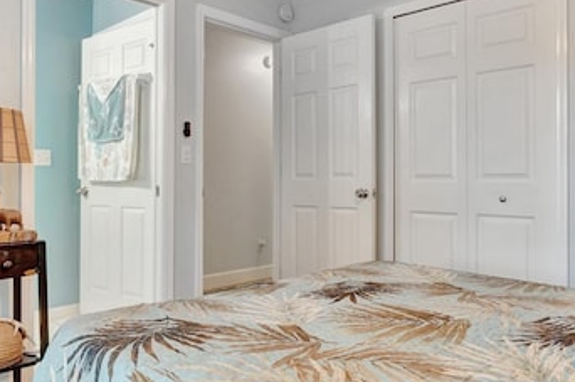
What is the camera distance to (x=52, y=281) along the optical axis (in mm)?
3678

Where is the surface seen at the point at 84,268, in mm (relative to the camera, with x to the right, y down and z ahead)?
(-1490, 566, 3713)

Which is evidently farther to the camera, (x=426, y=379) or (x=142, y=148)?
(x=142, y=148)

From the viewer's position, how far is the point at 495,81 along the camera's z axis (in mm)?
3022

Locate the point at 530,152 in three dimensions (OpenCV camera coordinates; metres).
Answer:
(1.29, -0.21, 2.91)

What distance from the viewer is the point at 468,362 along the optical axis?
1126 mm

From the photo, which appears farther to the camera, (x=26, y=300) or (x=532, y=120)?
(x=532, y=120)

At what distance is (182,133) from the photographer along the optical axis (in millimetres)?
3223

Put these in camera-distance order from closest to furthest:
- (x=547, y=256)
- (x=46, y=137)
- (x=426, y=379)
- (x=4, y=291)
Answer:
(x=426, y=379)
(x=4, y=291)
(x=547, y=256)
(x=46, y=137)

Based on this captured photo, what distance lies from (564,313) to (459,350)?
0.52 metres

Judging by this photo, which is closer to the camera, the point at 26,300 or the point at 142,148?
the point at 26,300

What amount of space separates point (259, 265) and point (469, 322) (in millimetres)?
3978

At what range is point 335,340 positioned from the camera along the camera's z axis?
4.13 feet

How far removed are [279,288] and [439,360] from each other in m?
0.76

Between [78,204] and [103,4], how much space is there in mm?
1541

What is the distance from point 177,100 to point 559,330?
2.43 metres

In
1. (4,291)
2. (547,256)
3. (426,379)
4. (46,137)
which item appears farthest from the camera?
(46,137)

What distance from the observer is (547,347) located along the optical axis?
124 centimetres

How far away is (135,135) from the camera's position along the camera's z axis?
127 inches

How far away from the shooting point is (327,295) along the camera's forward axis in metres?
1.71

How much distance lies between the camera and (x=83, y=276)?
3733mm

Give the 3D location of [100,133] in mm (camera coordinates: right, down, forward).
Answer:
(-1289, -391, 3452)

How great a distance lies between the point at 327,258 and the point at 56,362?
2544 mm
